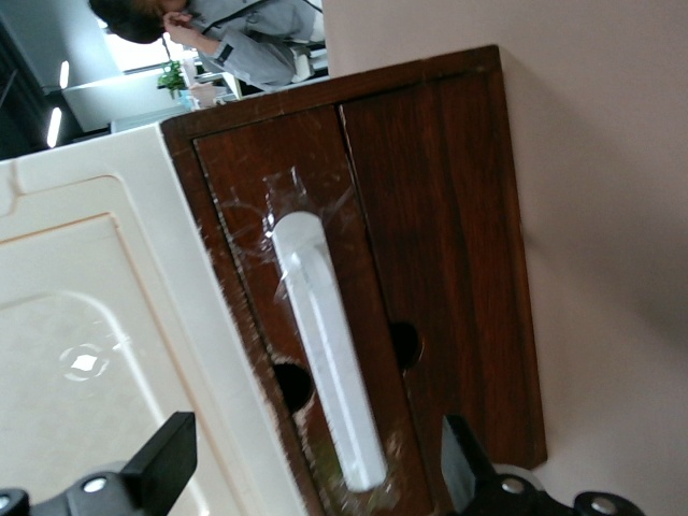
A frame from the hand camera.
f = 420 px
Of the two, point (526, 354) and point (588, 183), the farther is point (526, 354).
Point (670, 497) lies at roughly 26.2 centimeters from the camera.
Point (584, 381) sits 30.0 centimeters from the camera.
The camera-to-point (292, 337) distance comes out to 26.6 centimeters.
